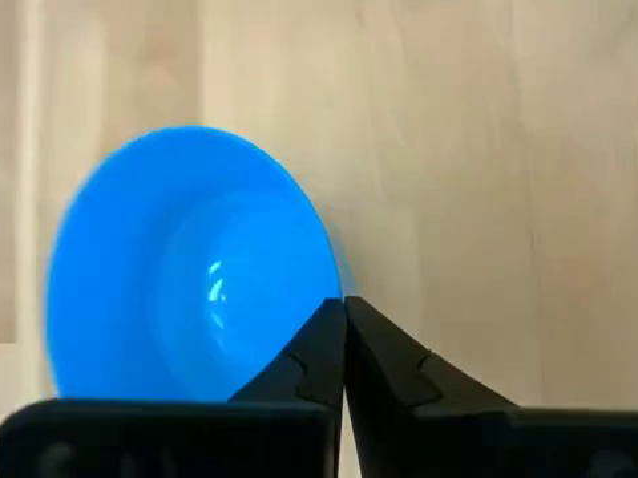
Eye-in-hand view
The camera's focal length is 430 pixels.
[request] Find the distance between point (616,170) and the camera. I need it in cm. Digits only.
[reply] 18.9
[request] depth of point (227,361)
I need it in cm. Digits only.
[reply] 16.6
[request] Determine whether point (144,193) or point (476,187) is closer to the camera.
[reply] point (144,193)
